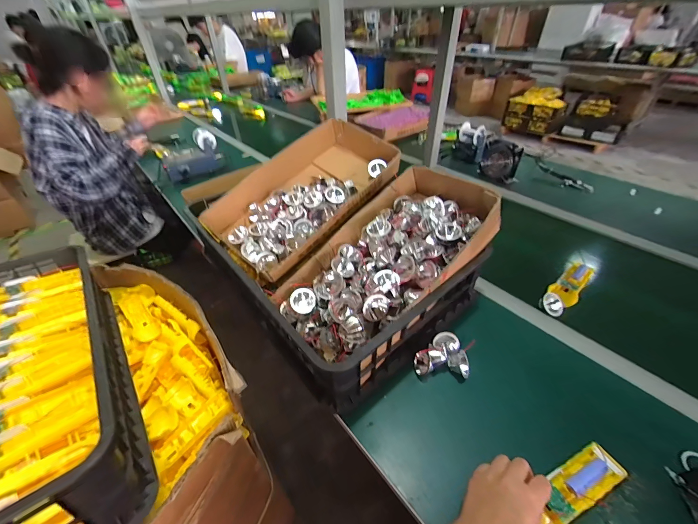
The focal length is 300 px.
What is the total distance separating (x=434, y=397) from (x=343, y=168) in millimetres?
578

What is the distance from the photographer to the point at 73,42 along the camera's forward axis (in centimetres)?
100.8

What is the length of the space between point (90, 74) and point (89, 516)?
1.33 metres

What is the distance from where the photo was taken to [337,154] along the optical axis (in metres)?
0.79

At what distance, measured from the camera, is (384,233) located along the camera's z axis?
563mm

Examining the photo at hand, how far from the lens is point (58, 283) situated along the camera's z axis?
619mm

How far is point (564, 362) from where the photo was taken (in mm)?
535

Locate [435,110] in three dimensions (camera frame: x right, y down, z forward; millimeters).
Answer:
(296, -512, 1015)

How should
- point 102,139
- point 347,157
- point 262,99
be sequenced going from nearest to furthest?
point 347,157 < point 102,139 < point 262,99

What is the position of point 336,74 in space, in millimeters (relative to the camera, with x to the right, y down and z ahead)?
(-29, -451, 720)

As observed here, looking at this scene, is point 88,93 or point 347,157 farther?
point 88,93

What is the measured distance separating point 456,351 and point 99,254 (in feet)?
4.87

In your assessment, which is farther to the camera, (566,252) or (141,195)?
(141,195)

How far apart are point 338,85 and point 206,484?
826 mm

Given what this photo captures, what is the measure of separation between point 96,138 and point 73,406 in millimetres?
1233

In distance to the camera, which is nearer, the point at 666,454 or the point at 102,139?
the point at 666,454

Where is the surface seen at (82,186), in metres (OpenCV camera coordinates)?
(-0.912, -0.259, 1.032)

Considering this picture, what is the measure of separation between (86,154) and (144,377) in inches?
37.31

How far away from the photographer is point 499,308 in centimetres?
61.5

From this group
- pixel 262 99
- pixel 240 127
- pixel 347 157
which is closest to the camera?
pixel 347 157

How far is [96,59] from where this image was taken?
107.7cm

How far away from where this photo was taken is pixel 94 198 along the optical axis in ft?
3.52

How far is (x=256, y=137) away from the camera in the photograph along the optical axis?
228.6 centimetres
